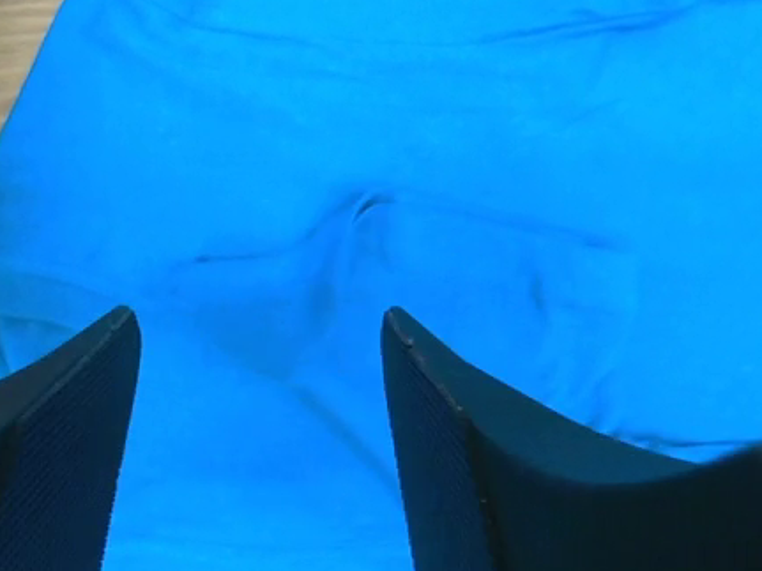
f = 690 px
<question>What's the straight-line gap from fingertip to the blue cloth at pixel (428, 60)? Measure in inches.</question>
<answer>Roughly 5.2 inches.</answer>
